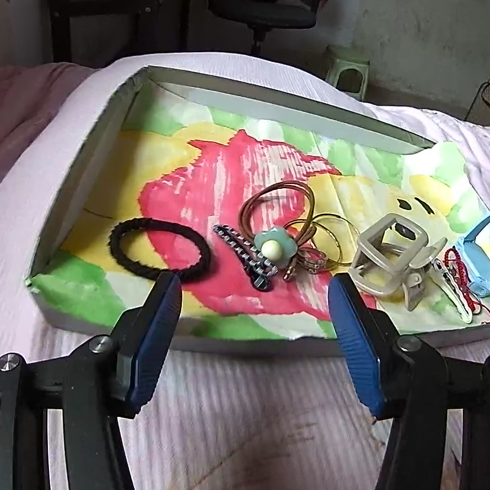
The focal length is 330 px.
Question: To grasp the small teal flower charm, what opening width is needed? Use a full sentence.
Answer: The real width of the small teal flower charm is roughly 2.2cm.

